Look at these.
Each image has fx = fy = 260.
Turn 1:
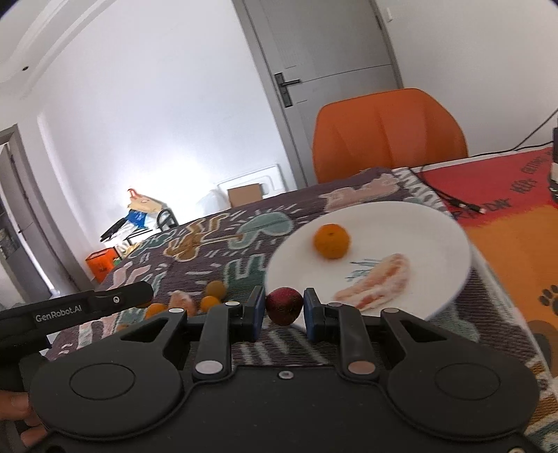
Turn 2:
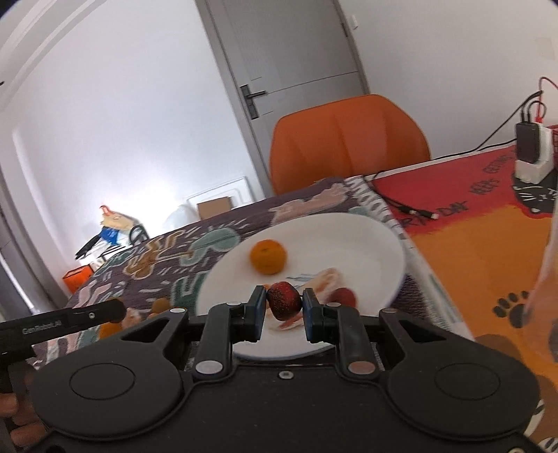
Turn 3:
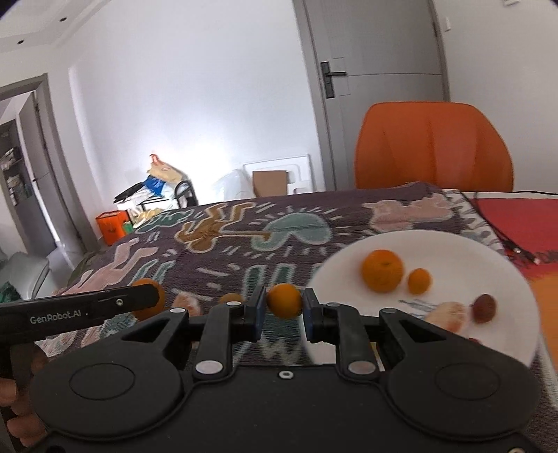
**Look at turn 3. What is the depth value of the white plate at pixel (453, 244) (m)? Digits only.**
0.23

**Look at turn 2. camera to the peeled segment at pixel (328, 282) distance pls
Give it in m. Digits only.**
0.23

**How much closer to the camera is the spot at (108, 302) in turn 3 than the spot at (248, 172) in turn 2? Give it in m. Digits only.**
1.61

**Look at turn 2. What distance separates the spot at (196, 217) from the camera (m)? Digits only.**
1.77

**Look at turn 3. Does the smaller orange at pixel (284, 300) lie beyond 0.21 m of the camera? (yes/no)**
No.

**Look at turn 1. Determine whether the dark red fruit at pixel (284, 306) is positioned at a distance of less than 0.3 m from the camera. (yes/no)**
Yes.

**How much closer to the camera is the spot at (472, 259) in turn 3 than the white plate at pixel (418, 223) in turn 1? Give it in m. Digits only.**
0.06

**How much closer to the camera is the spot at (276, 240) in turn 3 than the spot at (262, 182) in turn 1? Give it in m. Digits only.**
1.42

